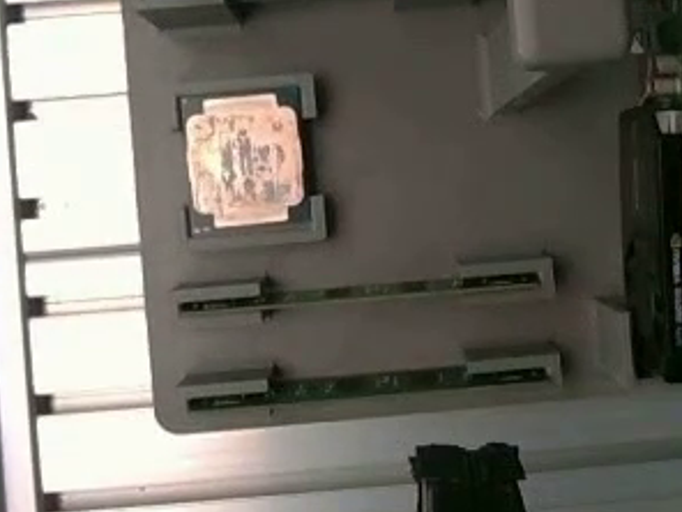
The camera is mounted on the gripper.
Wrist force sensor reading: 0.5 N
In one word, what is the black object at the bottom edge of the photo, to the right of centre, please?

Gripper

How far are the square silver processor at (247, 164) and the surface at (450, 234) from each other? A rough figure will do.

Around 0.08 metres, point to point.

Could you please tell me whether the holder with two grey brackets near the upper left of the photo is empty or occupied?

It is occupied.

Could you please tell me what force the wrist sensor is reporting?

The wrist force sensor is reporting 0.5 N.

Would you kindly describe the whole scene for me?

A grey fixture plate rests on a surface of pale, metallic-looking rails. It holds a square chip with a shiny metal lid and two long, thin circuit boards lying parallel to each other in grey holders. A black object stands at the right side, and dark gripper tips show at the bottom edge.

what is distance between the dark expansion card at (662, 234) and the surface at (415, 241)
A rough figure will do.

The distance is about 0.10 metres.

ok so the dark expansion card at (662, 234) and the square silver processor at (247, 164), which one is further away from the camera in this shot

It would be the square silver processor.

